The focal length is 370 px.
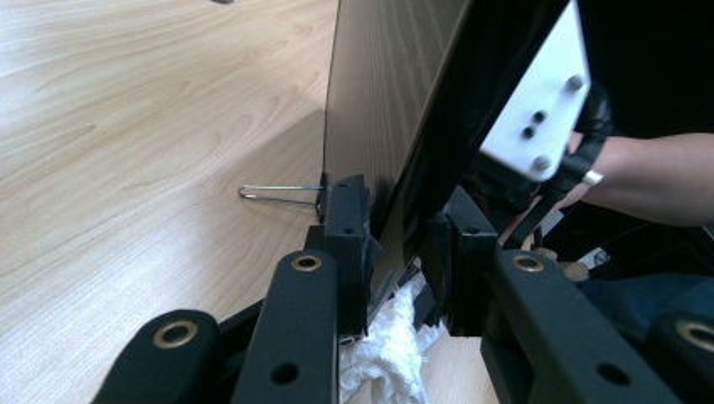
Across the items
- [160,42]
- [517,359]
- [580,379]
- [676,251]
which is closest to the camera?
[580,379]

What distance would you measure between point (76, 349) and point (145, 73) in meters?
0.241

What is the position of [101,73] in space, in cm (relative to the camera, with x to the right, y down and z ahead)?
(-22.0, -11.1, 31.2)

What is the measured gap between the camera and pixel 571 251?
569 millimetres

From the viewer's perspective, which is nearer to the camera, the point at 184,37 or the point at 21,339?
the point at 21,339

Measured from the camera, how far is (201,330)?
60mm

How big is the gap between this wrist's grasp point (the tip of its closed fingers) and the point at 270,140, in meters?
0.273

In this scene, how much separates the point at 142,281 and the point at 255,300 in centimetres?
7.5

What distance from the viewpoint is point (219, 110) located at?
350mm

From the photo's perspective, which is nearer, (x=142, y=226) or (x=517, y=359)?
(x=517, y=359)

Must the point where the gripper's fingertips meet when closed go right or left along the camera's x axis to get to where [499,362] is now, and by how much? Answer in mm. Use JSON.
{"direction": "right", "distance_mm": 18}

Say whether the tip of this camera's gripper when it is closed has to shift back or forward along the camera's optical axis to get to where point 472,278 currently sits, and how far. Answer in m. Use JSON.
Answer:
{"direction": "back", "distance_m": 0.031}

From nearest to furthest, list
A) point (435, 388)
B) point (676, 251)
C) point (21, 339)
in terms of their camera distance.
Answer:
point (21, 339) → point (435, 388) → point (676, 251)

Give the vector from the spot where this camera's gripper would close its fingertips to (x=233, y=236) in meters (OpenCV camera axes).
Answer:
(-0.107, 0.025, 0.176)

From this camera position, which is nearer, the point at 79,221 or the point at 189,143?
the point at 79,221

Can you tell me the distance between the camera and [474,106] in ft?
0.212

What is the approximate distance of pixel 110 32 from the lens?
0.340 metres

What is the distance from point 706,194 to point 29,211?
512 mm

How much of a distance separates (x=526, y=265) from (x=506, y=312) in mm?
14

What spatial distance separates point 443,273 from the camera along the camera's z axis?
0.081m

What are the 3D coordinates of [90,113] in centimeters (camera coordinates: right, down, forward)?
(-21.1, -7.0, 28.7)

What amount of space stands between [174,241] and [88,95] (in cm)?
14.8

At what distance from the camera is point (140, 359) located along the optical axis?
5.4 cm

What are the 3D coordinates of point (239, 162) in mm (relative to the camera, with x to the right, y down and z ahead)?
(-105, -36, 329)

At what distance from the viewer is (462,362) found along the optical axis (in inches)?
12.72

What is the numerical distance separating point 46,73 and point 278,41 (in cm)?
24.5

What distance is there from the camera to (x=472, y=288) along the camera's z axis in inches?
3.20
